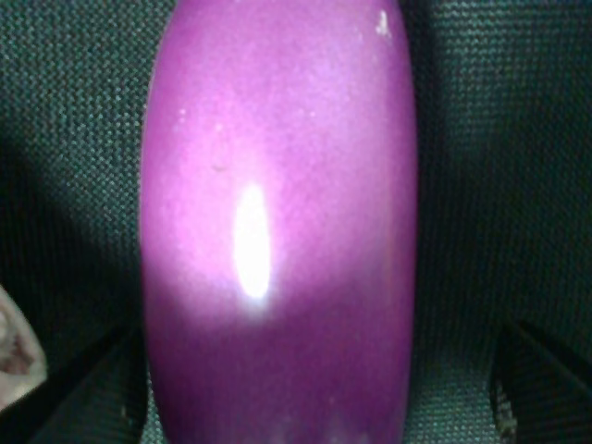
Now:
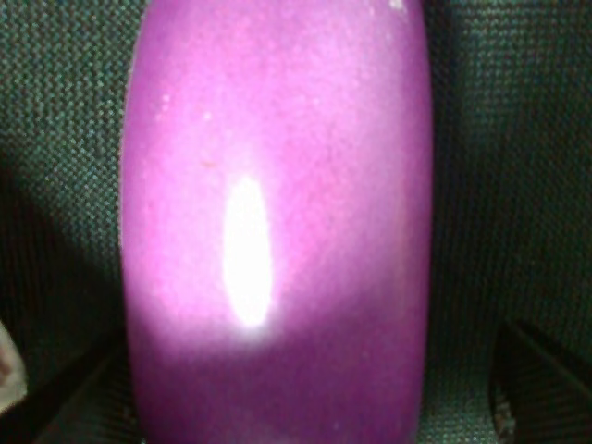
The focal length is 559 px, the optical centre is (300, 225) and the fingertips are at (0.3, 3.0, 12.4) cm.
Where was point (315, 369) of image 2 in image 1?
[313, 350]
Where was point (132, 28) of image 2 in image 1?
[147, 48]
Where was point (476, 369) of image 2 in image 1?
[463, 361]
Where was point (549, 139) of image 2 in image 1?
[526, 147]
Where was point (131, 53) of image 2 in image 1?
[148, 71]
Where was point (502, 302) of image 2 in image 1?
[487, 299]
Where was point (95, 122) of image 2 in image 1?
[113, 133]
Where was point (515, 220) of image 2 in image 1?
[496, 222]
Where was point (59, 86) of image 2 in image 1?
[80, 100]
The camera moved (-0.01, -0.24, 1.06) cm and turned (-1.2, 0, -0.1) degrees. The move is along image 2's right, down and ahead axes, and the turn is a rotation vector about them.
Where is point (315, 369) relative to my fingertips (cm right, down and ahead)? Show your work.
In image 1: (313, 350)
Lens distortion: small
Corrected for the turn = (313, 350) rotated by (1.2, 0, 0.1) degrees = (313, 338)
Parallax in y = 338 - 369 = -31 px
Pixels from centre = 338 - 225 = 113 px
Depth = (focal length * move down - pixels from centre * move ahead) / parallax = (559 * (-0.24) - 113 * 1.06) / (-31) = (-134.16 - 119.78) / (-31) = -253.94 / (-31) = 8.2 cm
Right of the camera = (x - centre x) * depth / focal length = (315 - 300) * 8.2 / 559 = 0.2 cm
Down from the camera = (y - centre y) * depth / focal length = (369 - 225) * 8.2 / 559 = 2.1 cm
From the fingertips = (right, down, depth) - fingertips = (0.2, 2.1, 8.2) - (0.3, 3.0, 12.4) = (-0.1, -0.9, -4.2) cm
Between the fingers? no
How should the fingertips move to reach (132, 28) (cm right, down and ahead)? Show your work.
In image 1: (147, 48)
Lens distortion: small
Corrected for the turn = (147, 48) rotated by (1.2, 0, 0.1) degrees = (146, 35)
Parallax in x = 146 - 132 = 14 px
Pixels from centre = 146 - 300 = -154 px
Depth = (focal length * move right - pixels from centre * move ahead) / parallax = (559 * (-0.01) - (-154) * 1.06) / 14 = (-5.59 - (-163.24)) / 14 = 157.65 / 14 = 11.3 cm
Right of the camera = (x - centre x) * depth / focal length = (132 - 300) * 11.3 / 559 = -3.4 cm
Down from the camera = (y - centre y) * depth / focal length = (28 - 225) * 11.3 / 559 = -4.0 cm
From the fingertips = (right, down, depth) - fingertips = (-3.4, -4.0, 11.3) - (0.3, 3.0, 12.4) = (-3.7, -7.0, -1.1) cm
Between the fingers? no
